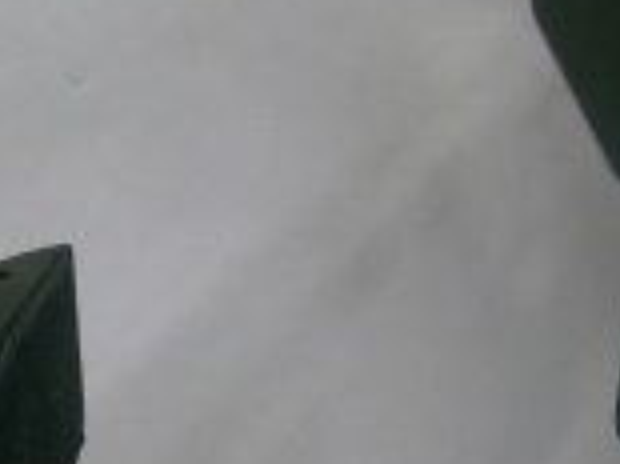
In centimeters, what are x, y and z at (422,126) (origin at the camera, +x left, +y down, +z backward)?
(-3.2, -3.0, -25.8)

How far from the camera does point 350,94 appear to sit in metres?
0.259

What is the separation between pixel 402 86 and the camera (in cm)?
26.7

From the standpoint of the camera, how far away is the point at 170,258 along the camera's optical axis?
0.680 feet

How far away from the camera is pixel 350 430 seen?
19.2 centimetres

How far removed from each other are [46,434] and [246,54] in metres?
0.185

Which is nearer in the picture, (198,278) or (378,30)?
(198,278)

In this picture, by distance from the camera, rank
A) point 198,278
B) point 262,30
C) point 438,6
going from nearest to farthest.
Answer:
point 198,278 → point 262,30 → point 438,6

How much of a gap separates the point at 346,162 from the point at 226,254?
0.049 meters

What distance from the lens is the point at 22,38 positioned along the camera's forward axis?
0.787 ft

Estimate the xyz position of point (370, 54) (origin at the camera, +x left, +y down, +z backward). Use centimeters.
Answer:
(-1.8, -5.4, -27.1)

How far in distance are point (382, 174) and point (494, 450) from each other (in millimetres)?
82

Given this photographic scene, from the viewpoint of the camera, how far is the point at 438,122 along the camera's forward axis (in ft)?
0.855

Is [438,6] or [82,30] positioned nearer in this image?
[82,30]

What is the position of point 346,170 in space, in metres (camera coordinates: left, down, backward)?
(-0.009, -0.017, -0.240)

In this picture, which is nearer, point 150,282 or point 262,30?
point 150,282

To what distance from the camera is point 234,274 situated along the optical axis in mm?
209

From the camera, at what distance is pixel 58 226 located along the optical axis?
20.5 centimetres

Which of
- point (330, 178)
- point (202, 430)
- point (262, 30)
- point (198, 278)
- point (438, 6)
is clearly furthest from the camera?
point (438, 6)

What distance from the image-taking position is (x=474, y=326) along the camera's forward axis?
218mm

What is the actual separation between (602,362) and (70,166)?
0.143 m

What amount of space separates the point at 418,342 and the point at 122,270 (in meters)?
0.073
